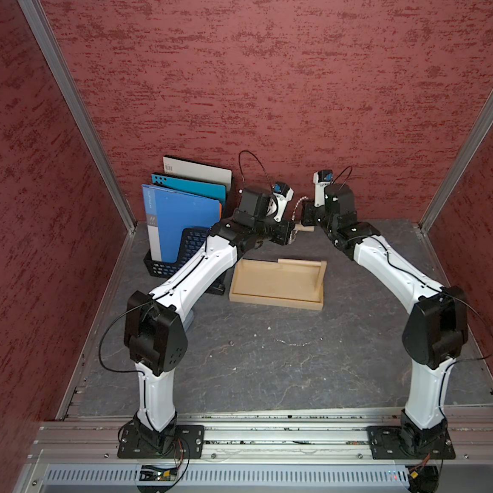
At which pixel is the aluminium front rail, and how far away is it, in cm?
(243, 448), 74.7 cm
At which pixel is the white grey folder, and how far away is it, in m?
(173, 166), 1.011 m
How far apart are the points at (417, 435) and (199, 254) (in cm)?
59.3
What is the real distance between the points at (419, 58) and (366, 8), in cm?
19.7
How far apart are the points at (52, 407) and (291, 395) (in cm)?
63.7
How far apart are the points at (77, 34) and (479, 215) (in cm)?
123.7
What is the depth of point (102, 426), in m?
0.782
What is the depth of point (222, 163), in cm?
104.2
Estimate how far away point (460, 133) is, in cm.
97.8
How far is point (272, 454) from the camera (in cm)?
74.4
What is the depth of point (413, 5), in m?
0.718
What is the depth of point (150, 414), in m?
0.611
